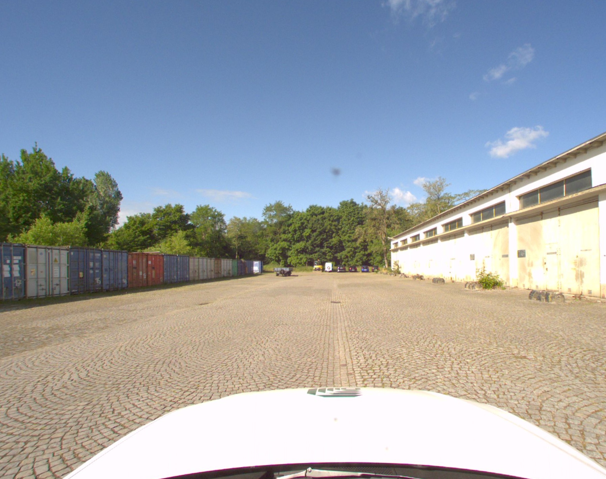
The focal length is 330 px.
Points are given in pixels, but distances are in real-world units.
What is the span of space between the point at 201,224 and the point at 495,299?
71.1 metres

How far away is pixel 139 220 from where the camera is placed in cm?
6551

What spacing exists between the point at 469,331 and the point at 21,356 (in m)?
8.78

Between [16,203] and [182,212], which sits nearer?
[16,203]

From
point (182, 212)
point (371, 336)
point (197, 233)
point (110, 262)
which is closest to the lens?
point (371, 336)

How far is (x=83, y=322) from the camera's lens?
10133 millimetres

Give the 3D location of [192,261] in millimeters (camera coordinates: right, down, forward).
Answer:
(-11120, 2330, 34474)

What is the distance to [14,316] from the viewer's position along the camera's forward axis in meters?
11.2

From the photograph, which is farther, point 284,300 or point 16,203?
point 16,203

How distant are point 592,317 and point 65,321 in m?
14.6

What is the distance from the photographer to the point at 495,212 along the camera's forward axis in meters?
18.9

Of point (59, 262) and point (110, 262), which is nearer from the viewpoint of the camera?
point (59, 262)

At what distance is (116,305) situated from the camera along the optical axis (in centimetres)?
1440

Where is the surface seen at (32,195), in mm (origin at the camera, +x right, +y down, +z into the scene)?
(-30568, -4717, 40371)

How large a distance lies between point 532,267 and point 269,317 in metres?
13.4

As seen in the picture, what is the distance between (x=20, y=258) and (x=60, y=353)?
41.3 ft

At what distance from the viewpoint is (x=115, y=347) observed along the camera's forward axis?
6693 millimetres

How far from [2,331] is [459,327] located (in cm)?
1130

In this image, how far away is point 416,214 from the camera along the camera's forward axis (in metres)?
71.9

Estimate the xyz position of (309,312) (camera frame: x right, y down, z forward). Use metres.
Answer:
(0.26, 2.47, 11.06)

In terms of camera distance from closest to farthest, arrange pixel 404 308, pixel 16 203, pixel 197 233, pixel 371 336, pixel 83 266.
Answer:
pixel 371 336 → pixel 404 308 → pixel 83 266 → pixel 16 203 → pixel 197 233

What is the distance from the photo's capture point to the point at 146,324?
9.40 meters

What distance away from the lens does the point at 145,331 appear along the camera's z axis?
8397 mm
